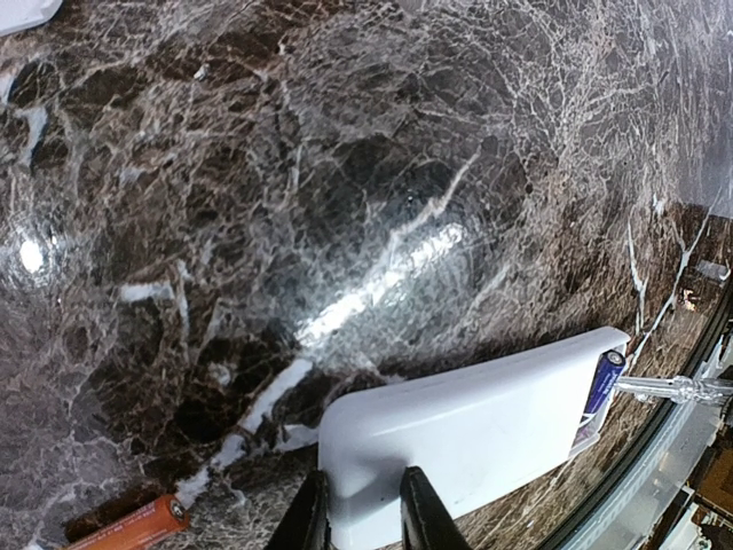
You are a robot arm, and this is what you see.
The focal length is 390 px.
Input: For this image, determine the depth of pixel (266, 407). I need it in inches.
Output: It's roughly 3.6 inches from the lens.
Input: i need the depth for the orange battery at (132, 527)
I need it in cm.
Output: Estimated at 7.5 centimetres.
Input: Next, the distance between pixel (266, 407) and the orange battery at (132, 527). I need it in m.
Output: My estimate is 0.050 metres.
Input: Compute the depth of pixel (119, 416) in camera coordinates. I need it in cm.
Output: Somewhere near 7.5 centimetres.
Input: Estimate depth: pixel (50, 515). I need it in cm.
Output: It's roughly 7.0 centimetres from the lens.
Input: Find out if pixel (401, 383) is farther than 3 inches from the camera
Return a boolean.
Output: true
